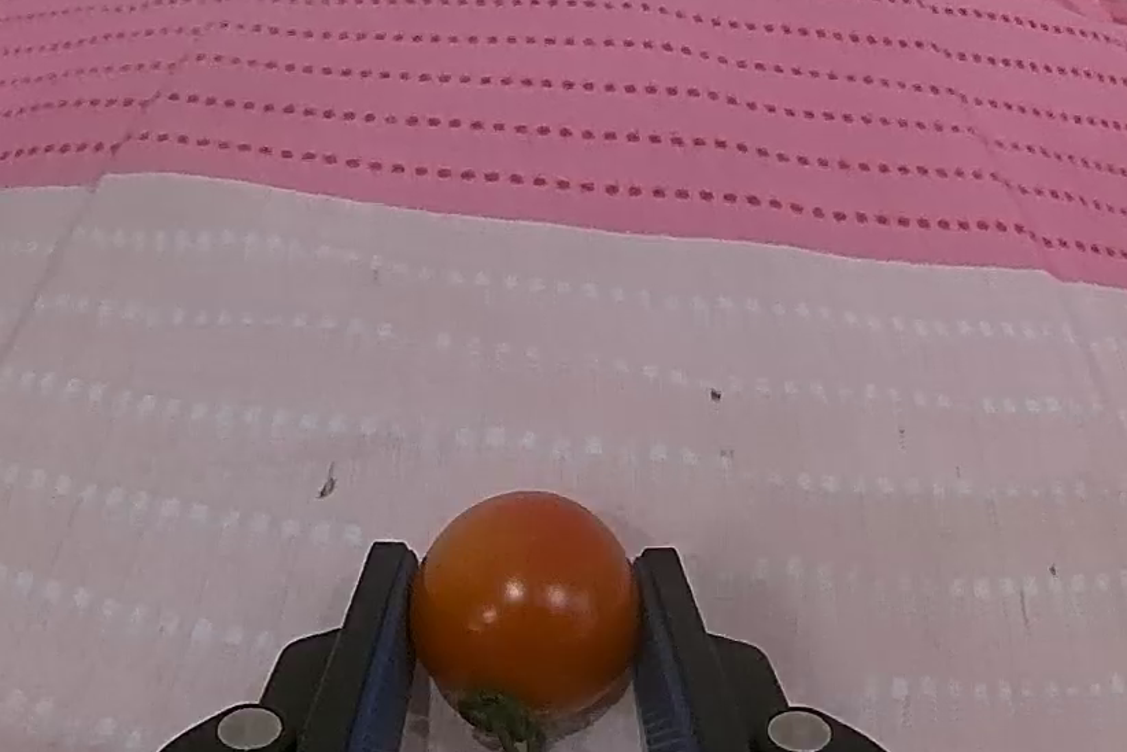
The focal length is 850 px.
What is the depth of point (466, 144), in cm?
19.7
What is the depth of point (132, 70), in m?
0.219
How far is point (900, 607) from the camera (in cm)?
12.8
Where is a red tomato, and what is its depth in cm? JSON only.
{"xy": [524, 605], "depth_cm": 10.1}
